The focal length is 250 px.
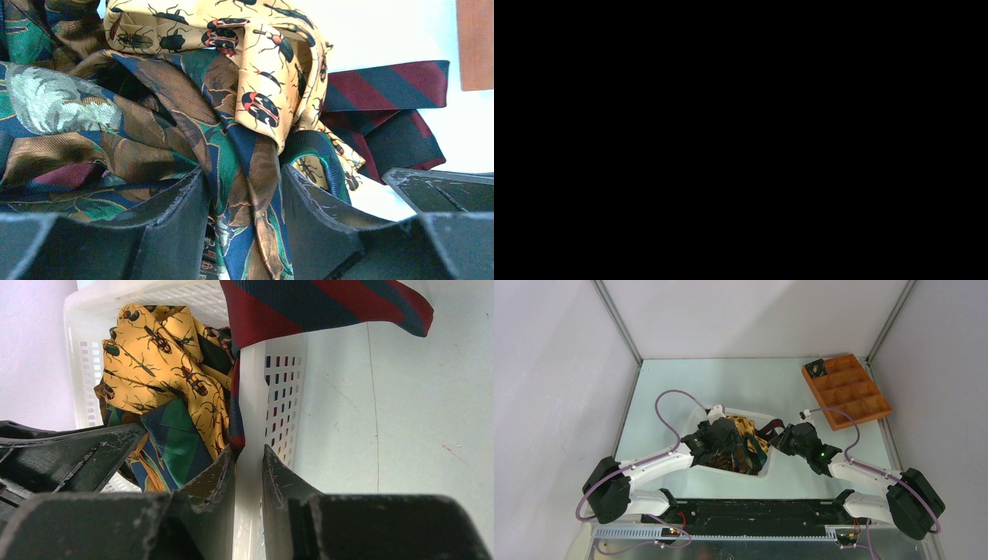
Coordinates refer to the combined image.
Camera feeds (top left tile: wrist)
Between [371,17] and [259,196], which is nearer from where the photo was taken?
[259,196]

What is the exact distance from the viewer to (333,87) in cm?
22.3

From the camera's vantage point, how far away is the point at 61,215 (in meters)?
0.035

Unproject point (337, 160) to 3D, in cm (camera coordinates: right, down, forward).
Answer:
(6.0, 1.4, 16.9)

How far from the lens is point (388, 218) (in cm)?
34.8

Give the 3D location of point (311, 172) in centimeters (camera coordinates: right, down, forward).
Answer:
(4.7, 2.4, 18.9)

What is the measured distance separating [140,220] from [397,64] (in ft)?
0.705

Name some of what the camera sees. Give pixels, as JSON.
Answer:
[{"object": "maroon striped tie", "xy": [384, 87]}, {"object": "yellow beetle-print tie", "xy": [256, 58]}]

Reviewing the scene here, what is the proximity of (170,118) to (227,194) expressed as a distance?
51 millimetres

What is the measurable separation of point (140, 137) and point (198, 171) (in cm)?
4.4

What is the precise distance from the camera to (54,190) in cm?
17.4

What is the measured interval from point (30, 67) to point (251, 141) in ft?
0.378

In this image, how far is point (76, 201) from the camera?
145 millimetres

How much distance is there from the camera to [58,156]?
157 mm

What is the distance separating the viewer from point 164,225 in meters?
0.066

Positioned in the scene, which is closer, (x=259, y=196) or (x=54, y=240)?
(x=54, y=240)

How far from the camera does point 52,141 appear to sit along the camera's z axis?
0.484ft

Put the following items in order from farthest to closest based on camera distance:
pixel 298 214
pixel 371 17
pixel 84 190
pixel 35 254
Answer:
pixel 371 17 > pixel 84 190 > pixel 298 214 > pixel 35 254
